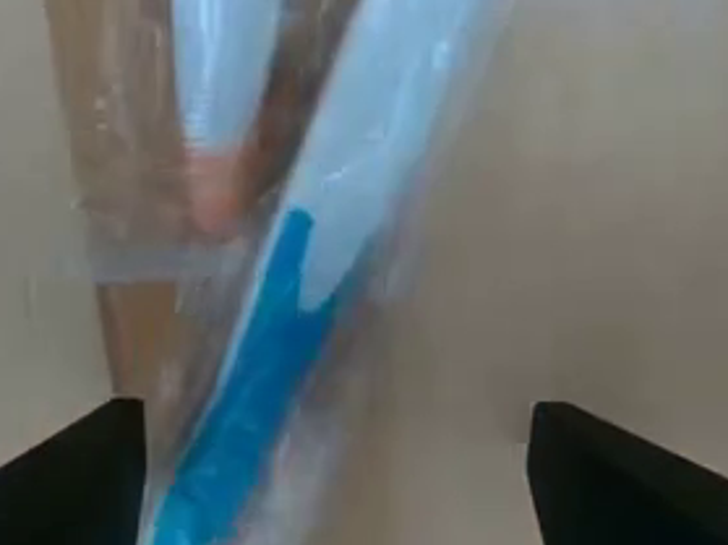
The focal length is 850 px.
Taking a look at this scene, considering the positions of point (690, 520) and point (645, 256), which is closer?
point (690, 520)

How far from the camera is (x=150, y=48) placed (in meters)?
0.101

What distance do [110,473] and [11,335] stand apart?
3.5 cm

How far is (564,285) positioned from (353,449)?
3.5 centimetres

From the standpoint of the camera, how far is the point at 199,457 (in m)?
0.109

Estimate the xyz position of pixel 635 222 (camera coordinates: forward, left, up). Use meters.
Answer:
(0.109, -0.033, 0.006)

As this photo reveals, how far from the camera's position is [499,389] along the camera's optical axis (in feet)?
0.375

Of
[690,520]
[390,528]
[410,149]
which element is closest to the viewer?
[690,520]

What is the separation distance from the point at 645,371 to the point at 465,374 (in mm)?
23

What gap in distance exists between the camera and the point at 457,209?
0.354 feet

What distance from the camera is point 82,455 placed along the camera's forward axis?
0.274 feet

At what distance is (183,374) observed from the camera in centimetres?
11.2

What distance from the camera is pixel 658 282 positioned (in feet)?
0.366

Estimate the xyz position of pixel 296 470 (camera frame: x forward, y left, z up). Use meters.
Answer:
(0.116, 0.010, -0.027)

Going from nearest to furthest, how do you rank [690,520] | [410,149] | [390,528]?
[690,520], [410,149], [390,528]

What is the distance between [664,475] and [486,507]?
0.037 metres

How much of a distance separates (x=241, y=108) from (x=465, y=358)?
0.143ft

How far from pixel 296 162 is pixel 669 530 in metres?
0.054

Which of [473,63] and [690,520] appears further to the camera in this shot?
[473,63]

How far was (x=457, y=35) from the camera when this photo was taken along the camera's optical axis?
96 mm

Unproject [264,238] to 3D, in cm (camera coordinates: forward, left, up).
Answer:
(10.4, 1.2, 0.4)

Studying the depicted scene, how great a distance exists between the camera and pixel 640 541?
0.274 feet

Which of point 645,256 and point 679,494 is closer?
point 679,494
